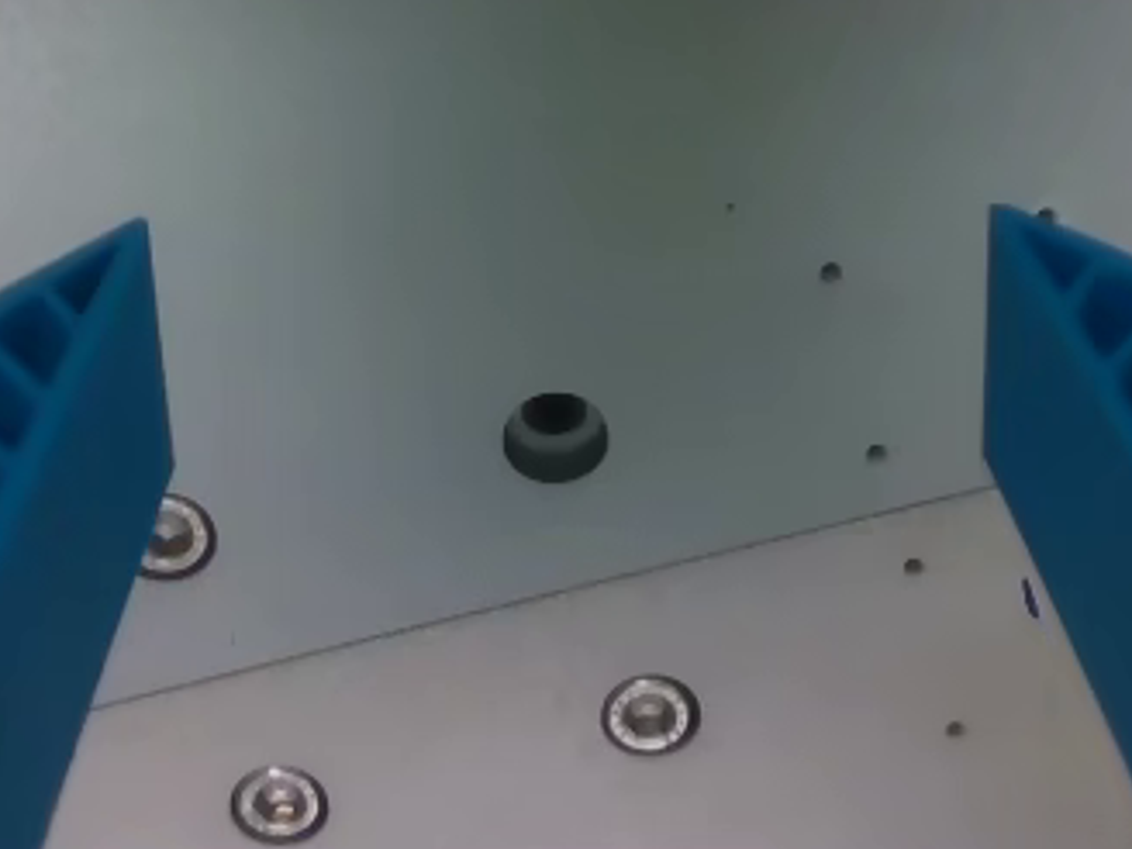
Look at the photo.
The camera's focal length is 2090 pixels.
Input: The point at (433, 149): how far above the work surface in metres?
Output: 0.000 metres
